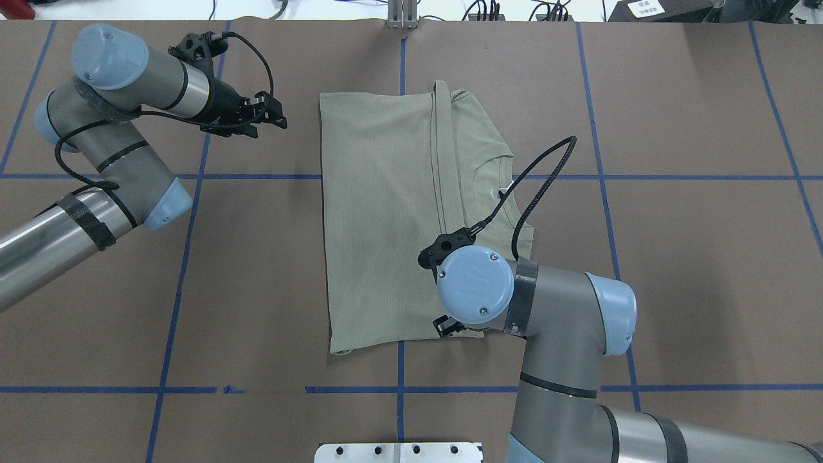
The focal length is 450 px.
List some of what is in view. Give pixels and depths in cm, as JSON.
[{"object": "red cylindrical bottle", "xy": [11, 9], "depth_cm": 112.0}, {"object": "aluminium frame post", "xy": [402, 14], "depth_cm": 99.1}]
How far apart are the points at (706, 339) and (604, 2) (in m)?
0.90
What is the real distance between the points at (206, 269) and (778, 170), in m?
1.14
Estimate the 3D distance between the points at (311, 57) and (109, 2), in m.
0.66
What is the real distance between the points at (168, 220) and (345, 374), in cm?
37.0
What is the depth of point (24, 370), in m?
0.76
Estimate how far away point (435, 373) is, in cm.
76.5
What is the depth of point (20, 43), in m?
1.00
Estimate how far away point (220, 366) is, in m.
0.76
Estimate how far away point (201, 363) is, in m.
0.77
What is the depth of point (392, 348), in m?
0.78
